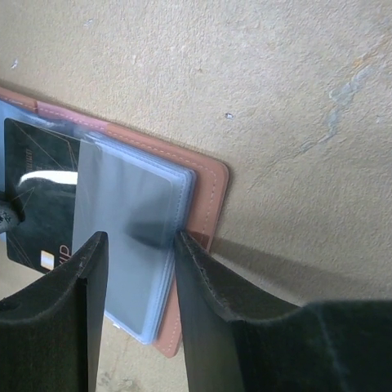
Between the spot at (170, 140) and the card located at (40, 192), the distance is 7.7 centimeters.
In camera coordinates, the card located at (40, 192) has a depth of 17.2 centimeters.
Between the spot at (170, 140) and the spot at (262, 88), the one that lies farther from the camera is the spot at (170, 140).
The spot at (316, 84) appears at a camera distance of 11.4 centimeters.
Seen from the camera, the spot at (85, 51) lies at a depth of 14.8 centimeters.
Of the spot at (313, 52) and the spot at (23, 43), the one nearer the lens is the spot at (313, 52).
